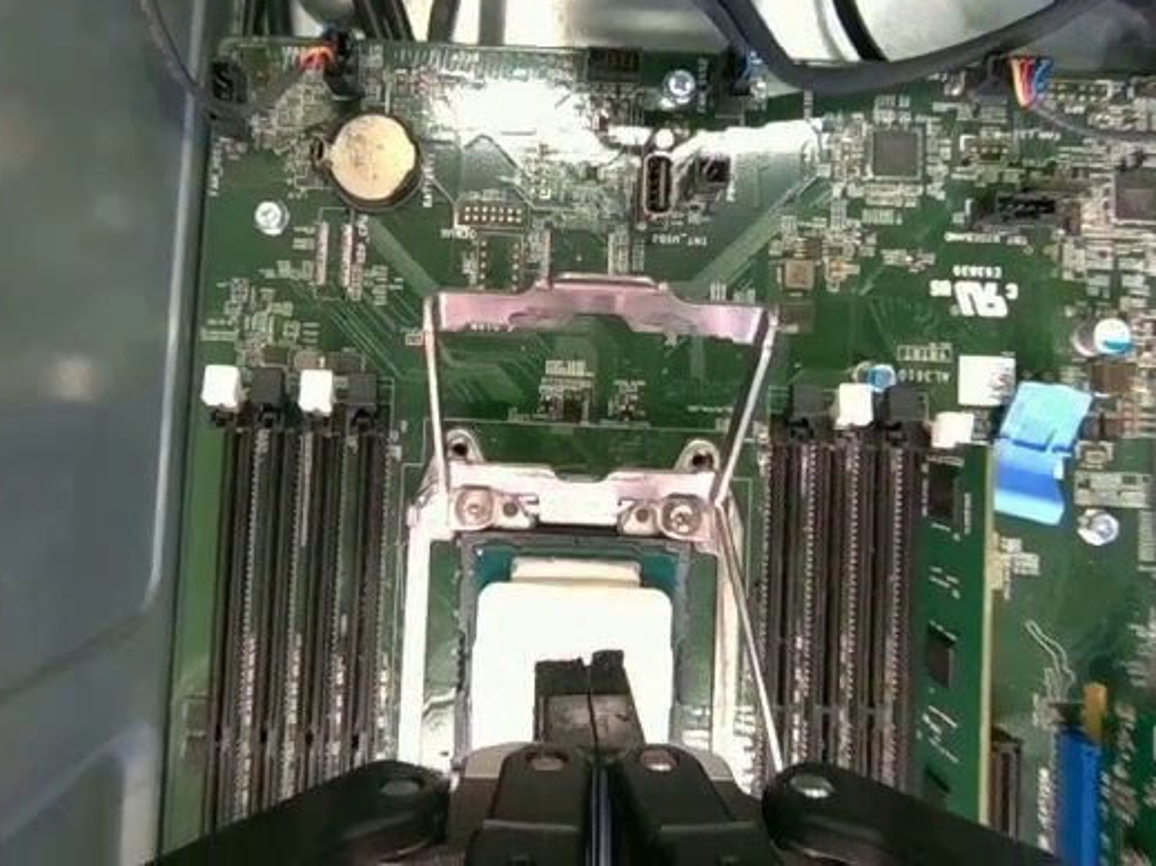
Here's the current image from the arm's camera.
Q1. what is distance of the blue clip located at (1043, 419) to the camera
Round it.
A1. 8 inches.

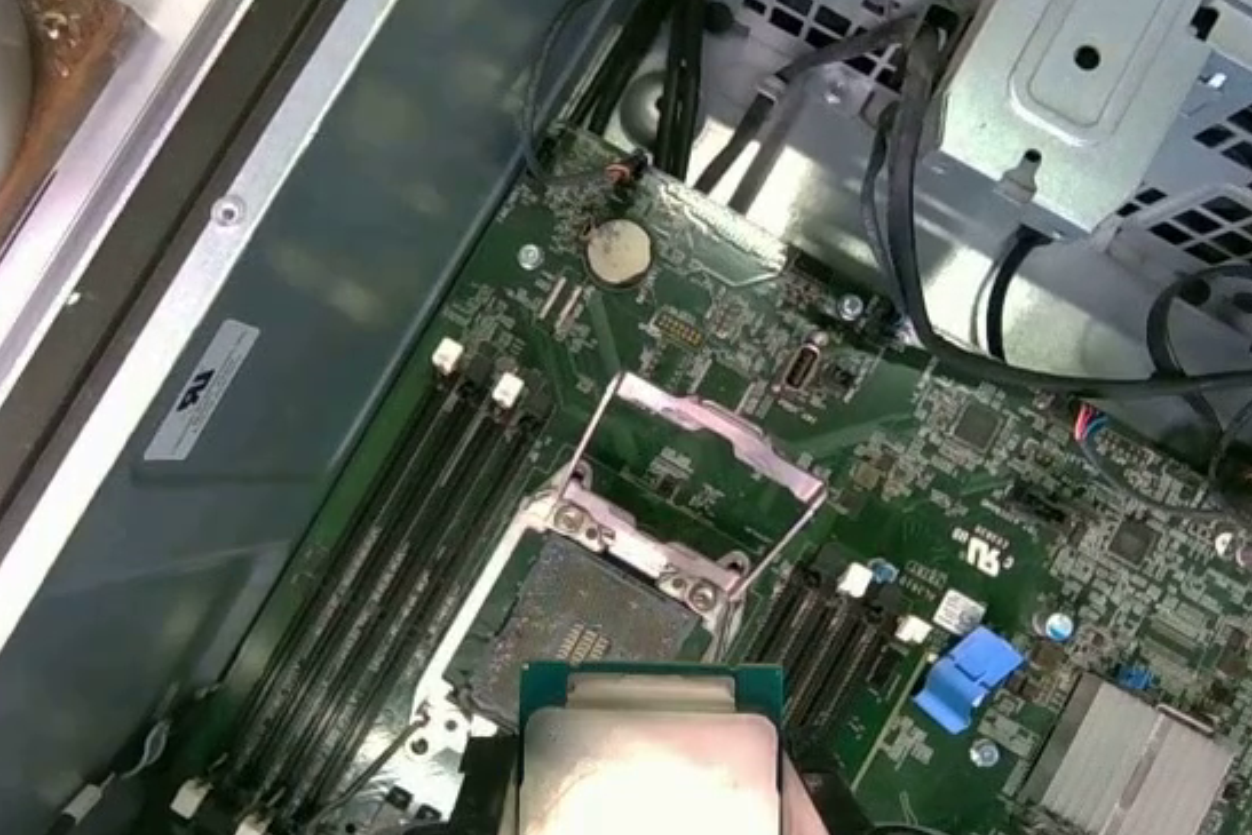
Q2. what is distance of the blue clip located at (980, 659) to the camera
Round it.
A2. 11 inches.

